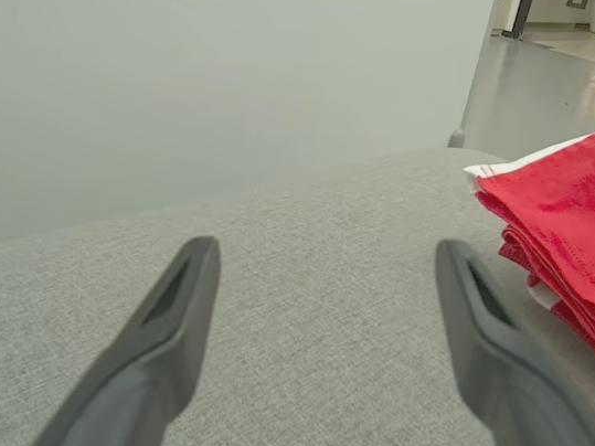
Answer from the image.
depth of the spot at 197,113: 714 mm
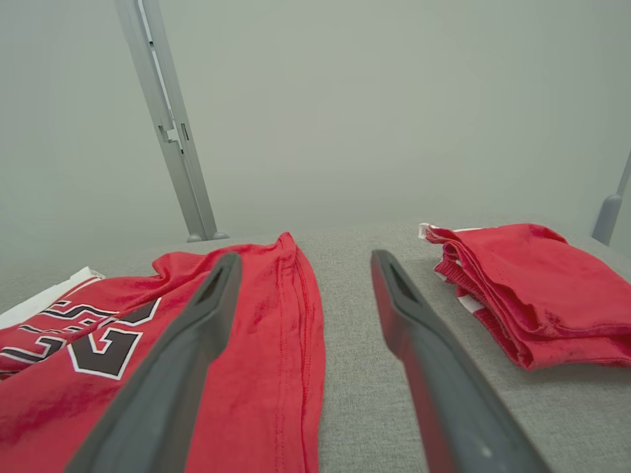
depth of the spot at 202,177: 732 mm
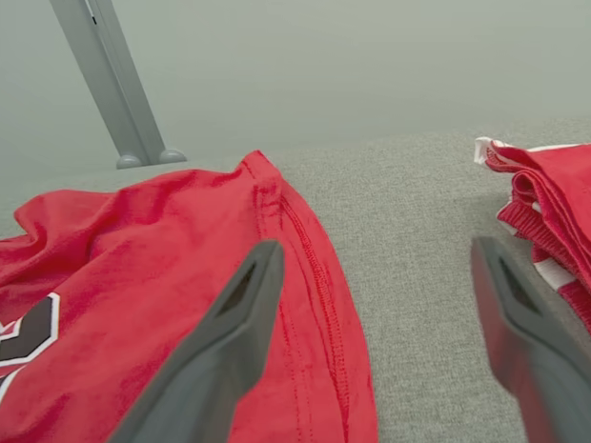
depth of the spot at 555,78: 648 mm
